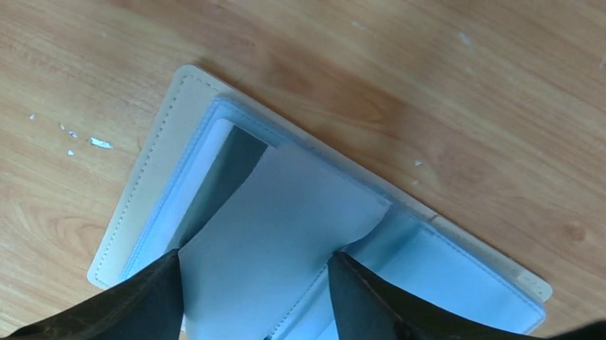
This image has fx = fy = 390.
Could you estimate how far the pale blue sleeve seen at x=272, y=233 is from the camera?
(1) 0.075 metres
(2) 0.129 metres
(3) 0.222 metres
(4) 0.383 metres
2
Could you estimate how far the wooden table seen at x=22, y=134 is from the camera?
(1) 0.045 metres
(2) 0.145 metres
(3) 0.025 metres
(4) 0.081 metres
2
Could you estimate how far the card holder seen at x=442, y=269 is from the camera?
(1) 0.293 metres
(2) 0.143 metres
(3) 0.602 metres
2
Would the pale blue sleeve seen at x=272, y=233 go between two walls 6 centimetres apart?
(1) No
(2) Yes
2
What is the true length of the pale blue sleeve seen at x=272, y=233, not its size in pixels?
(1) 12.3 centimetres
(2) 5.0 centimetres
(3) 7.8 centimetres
3
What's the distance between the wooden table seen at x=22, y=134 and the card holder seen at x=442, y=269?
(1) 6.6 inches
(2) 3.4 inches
1
